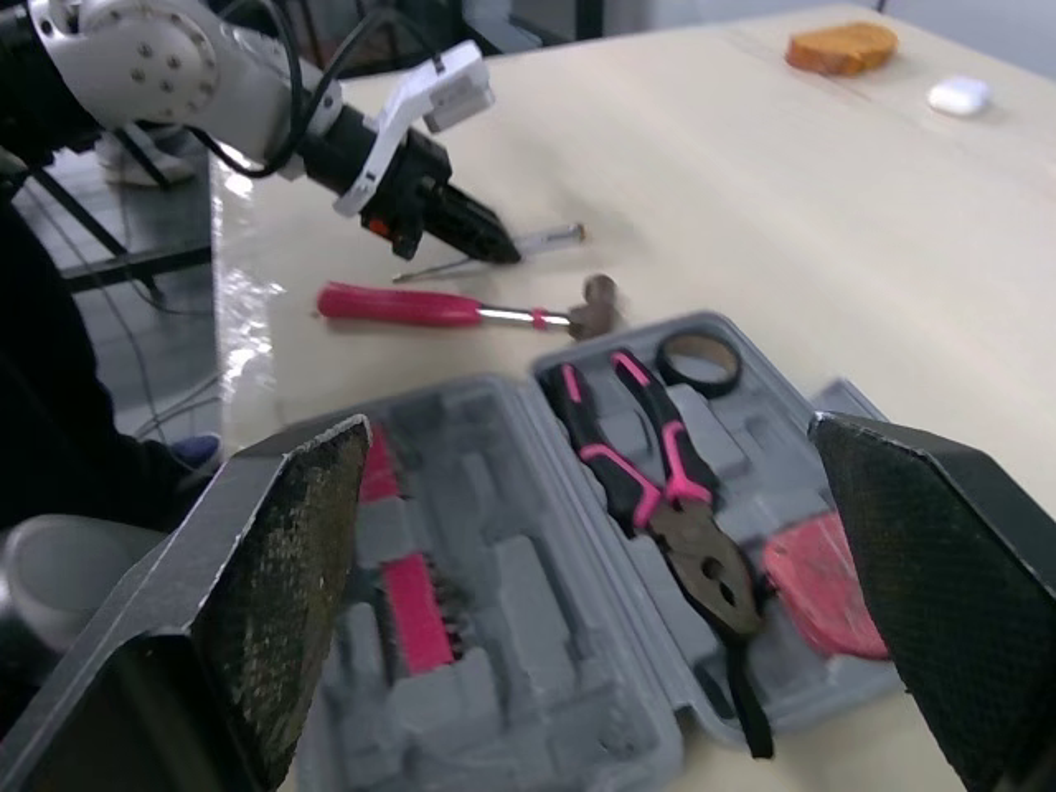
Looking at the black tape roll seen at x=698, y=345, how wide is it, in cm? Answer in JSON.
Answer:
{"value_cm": 4.1}
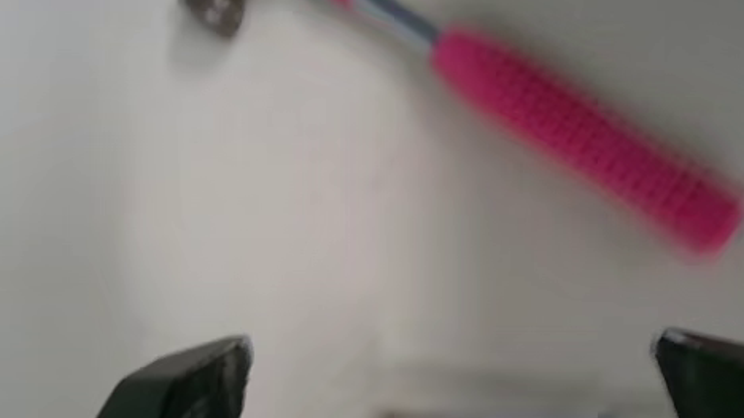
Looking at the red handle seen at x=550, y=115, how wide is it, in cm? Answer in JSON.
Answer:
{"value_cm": 1.7}
